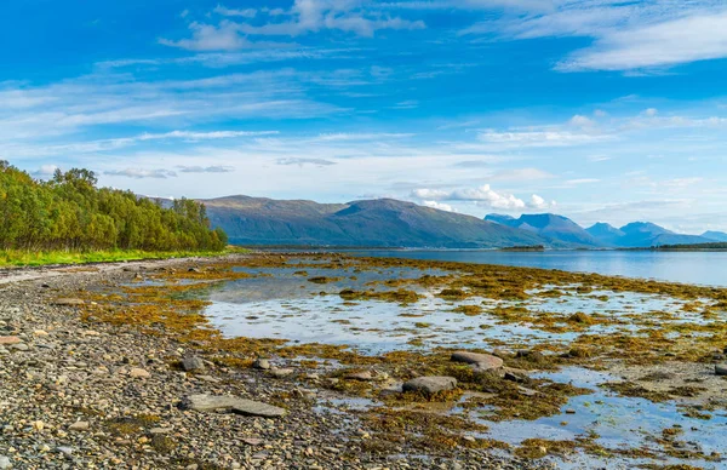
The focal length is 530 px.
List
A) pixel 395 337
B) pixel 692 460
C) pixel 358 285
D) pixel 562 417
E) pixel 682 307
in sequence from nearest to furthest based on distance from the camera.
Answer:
pixel 692 460
pixel 562 417
pixel 395 337
pixel 682 307
pixel 358 285

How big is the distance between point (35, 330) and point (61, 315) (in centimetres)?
756

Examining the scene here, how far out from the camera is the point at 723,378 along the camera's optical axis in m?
19.8

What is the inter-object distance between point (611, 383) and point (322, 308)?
26394mm

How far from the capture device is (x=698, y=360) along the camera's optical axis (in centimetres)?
2320

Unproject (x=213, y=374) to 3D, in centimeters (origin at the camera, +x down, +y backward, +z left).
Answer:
(496, -1864, 530)

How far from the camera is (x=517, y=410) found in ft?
51.6

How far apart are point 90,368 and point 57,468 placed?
8.34m

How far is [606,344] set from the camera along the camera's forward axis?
2728cm

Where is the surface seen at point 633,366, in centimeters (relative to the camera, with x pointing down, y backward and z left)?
(554, -2217, -1136)

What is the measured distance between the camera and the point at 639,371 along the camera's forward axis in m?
21.2

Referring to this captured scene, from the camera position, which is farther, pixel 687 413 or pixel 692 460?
pixel 687 413

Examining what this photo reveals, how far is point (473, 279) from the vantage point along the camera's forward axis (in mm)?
79562

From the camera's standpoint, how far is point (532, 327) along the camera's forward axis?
111ft

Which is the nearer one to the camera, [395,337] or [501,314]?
[395,337]

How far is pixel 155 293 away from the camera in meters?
49.0

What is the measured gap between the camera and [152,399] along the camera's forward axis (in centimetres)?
1448

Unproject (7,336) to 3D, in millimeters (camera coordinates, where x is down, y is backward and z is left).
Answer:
(3947, -20531, 13872)

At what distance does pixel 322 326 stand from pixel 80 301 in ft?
59.8

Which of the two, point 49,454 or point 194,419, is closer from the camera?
point 49,454

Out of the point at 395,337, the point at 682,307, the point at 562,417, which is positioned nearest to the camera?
the point at 562,417

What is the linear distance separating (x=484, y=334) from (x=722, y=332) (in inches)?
579

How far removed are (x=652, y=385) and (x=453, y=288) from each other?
4199cm
